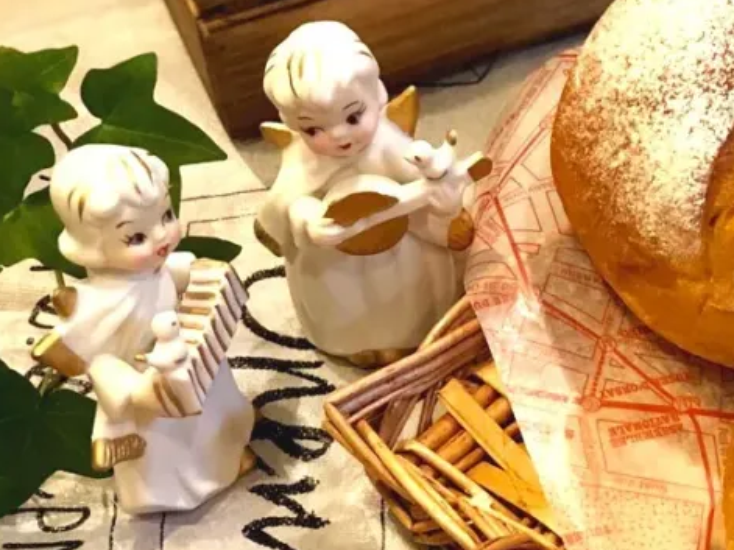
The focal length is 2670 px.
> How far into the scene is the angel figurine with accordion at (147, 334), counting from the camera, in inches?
24.7 inches
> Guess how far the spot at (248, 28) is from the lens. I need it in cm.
73.5 centimetres
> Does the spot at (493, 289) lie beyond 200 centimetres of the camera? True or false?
false
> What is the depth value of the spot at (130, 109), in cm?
62.6 centimetres
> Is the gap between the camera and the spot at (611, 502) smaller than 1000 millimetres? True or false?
true
